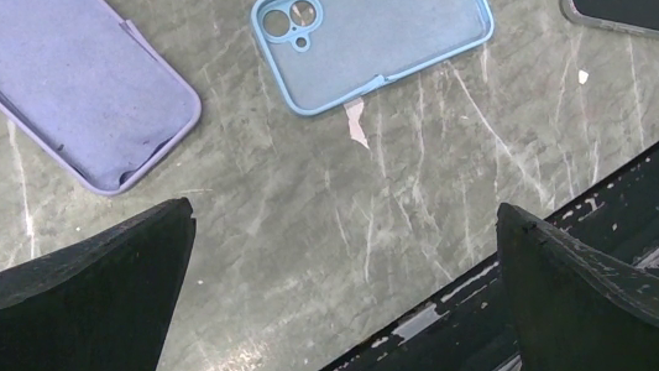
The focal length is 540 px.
the purple case at column 61, row 61 side-to-side offset from the fingertips	Left by 16 cm
fingertip-to-light blue phone case at column 370, row 22 distance	21 cm
axial distance tip to the purple case at column 61, row 61	13 cm
